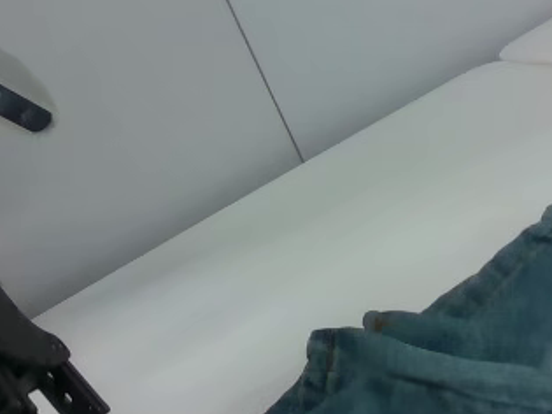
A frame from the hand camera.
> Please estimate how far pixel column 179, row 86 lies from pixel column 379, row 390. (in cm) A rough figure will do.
42 centimetres
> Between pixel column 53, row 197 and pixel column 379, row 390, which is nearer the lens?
Pixel column 379, row 390
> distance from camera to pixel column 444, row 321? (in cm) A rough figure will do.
58 centimetres
